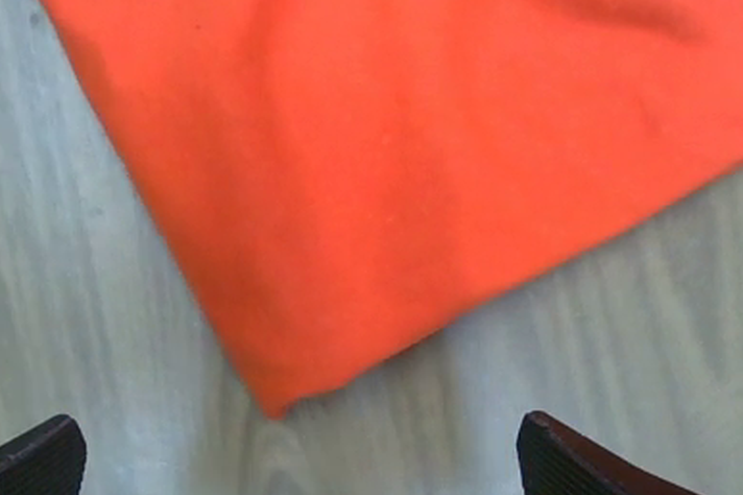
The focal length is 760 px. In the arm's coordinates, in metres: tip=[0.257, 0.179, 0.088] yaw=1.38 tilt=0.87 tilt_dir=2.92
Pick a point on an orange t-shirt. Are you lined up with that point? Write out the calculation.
Orange t-shirt: pixel (386, 89)
Where the gripper would land if it went straight down: (295, 403)
Error right in the picture ≈ 0.027 m
Error up in the picture ≈ 0.088 m
Picture right, in the arm's axes = (cos(yaw), sin(yaw)) = (cos(1.38), sin(1.38)) = (0.190, 0.982)
Picture up, in the arm's axes = (-sin(yaw), cos(yaw)) = (-0.982, 0.190)
Move = error right × picture right + error up × picture up = 0.027 × (0.190, 0.982) + 0.088 × (-0.982, 0.190) = (-0.081, 0.043) m
Goal = tip + move = (0.257, 0.179) + (-0.081, 0.043) = (0.176, 0.222) m
Distance to move = √((-0.081)² + 0.043²) = 0.092 m
Lined up (within 0.02 m)? 0.092 ≥ 0.02, so no
